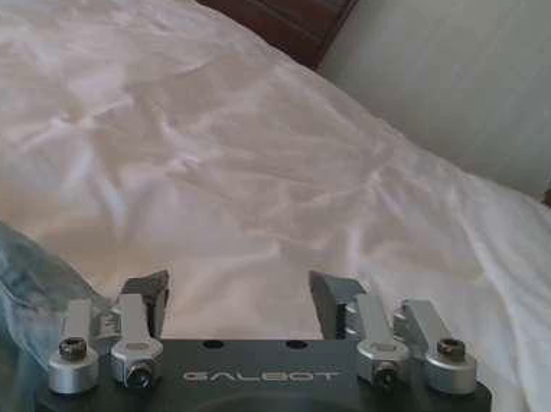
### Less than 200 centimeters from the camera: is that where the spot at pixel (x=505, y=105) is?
nope

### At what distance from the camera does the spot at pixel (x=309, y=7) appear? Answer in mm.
2798 millimeters

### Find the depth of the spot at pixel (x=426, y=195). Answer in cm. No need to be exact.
119 centimeters

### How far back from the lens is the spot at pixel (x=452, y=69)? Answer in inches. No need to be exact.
127 inches

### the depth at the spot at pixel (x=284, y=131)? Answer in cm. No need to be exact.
101 centimeters

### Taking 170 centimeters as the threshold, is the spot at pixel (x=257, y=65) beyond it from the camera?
nope

